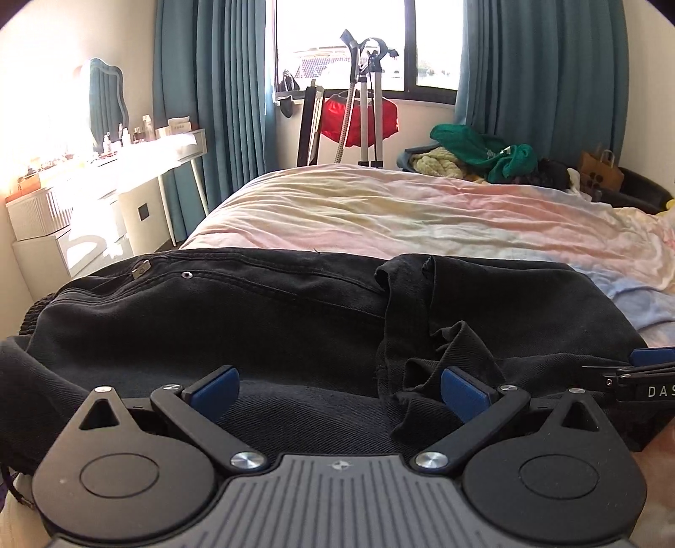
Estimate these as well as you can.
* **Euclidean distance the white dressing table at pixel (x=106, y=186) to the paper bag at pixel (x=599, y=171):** 2.5 m
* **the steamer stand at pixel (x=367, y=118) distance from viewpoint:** 1.2 m
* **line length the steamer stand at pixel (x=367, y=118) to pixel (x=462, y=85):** 0.7 m
